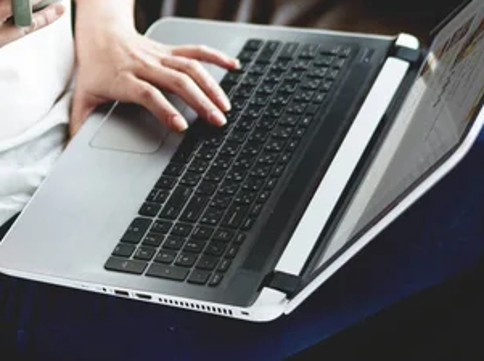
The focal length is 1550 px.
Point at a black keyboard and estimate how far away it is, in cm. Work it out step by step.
Position in the image: (230, 164)
Opposite edges: (150, 273), (320, 45)
Apparent span = sqrt((320 - 150)^2 + (273 - 45)^2) = 284 px
Real span ≈ 25.0 cm
Distance = focal length * real span / apparent span = 1550 * 25.0 / 284 = 136.4 cm
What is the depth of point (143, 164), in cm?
137.9
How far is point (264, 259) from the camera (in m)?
1.252
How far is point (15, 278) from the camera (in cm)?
133.2
